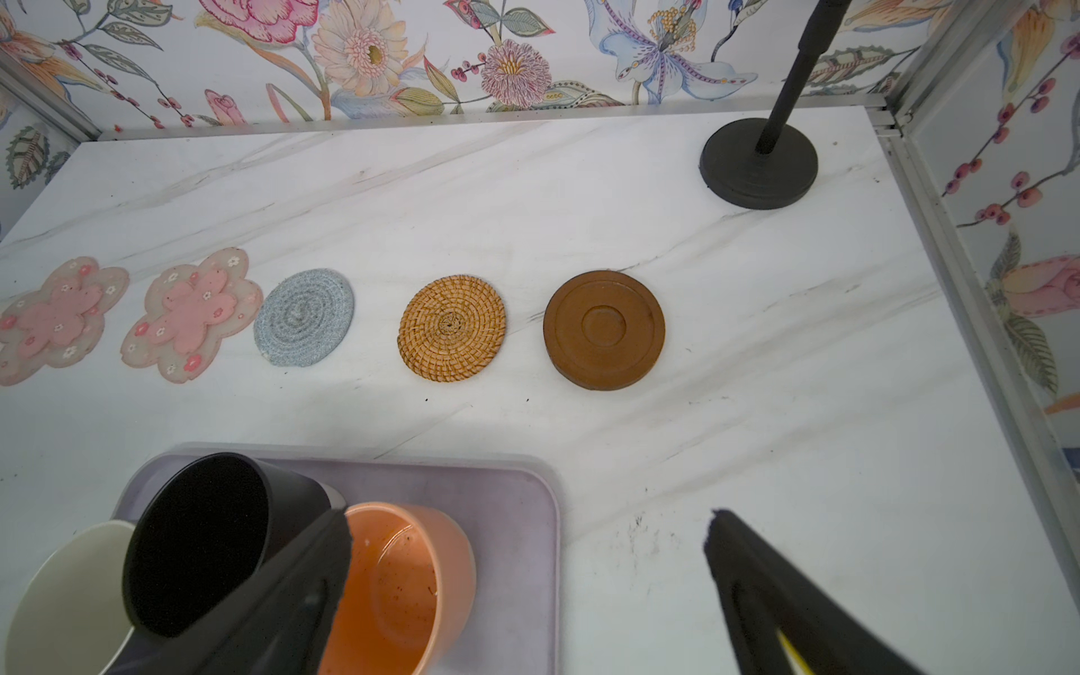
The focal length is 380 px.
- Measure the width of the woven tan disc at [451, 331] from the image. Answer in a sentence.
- From the image, the width of the woven tan disc at [451, 331] is estimated at 0.106 m.
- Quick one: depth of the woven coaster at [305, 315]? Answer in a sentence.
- The distance from the camera to the woven coaster at [305, 315] is 0.394 m.
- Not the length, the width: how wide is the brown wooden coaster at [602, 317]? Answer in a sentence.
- The physical width of the brown wooden coaster at [602, 317] comes out to 0.108 m.
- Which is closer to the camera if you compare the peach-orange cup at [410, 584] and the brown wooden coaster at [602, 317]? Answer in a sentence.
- Weighing the peach-orange cup at [410, 584] against the brown wooden coaster at [602, 317] for camera distance, the nearer is the peach-orange cup.
